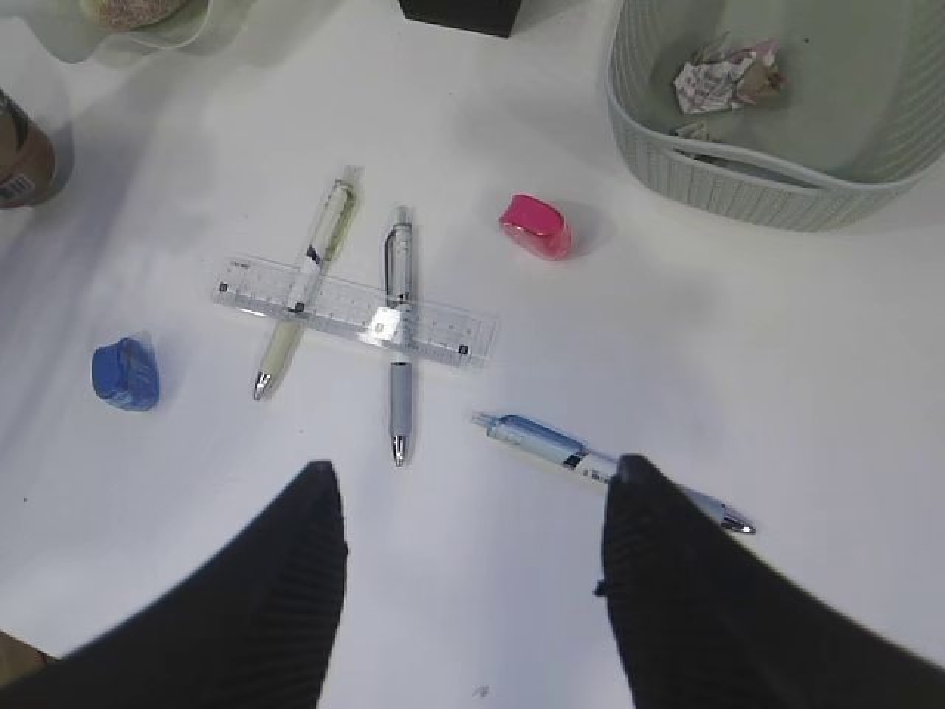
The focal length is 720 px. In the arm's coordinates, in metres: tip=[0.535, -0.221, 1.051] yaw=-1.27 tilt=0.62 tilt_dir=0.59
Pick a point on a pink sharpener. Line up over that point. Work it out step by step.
Pink sharpener: pixel (533, 222)
Where the gripper would land: (558, 455)
Offset right in the image: about -0.010 m
Offset up in the image: about 0.120 m
Image right, in the arm's axes = (cos(yaw), sin(yaw)) = (cos(-1.27), sin(-1.27)) = (0.296, -0.955)
Image up, in the arm's axes = (-sin(yaw), cos(yaw)) = (0.955, 0.296)
Move = offset right * image right + offset up * image up = -0.010 * (0.296, -0.955) + 0.120 * (0.955, 0.296) = (0.112, 0.045) m
New position = tip + move = (0.535, -0.221) + (0.112, 0.045) = (0.647, -0.176) m
Distance to move = sqrt(0.112^2 + 0.045^2) = 0.121 m
Lined up before moving (within 0.02 m)? 0.121 >= 0.02, so no
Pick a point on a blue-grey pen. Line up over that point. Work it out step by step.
Blue-grey pen: pixel (529, 436)
Where the gripper would land: (558, 455)
Offset right in the image: about -0.015 m
Offset up in the image: about 0.010 m
Image right, in the arm's axes = (cos(yaw), sin(yaw)) = (cos(-1.27), sin(-1.27)) = (0.296, -0.955)
Image up, in the arm's axes = (-sin(yaw), cos(yaw)) = (0.955, 0.296)
Move = offset right * image right + offset up * image up = -0.015 * (0.296, -0.955) + 0.010 * (0.955, 0.296) = (0.005, 0.017) m
New position = tip + move = (0.535, -0.221) + (0.005, 0.017) = (0.540, -0.204) m
Distance to move = sqrt(0.005^2 + 0.017^2) = 0.018 m
Lined up before moving (within 0.02 m)? 0.018 < 0.02, so yes
